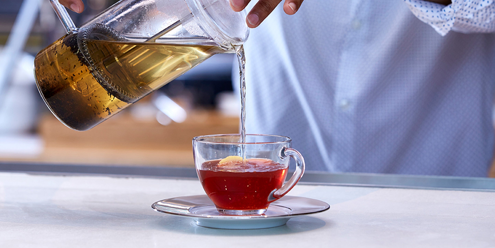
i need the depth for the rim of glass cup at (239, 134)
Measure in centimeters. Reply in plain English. The depth of the rim of glass cup at (239, 134) is 73.3 cm.
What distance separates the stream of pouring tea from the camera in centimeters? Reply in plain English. The depth at the stream of pouring tea is 73.4 cm.
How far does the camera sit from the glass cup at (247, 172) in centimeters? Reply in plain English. The photo places the glass cup at (247, 172) at a depth of 67.4 cm.
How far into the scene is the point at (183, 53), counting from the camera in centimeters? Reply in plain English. The distance from the camera to the point at (183, 53) is 72.7 cm.
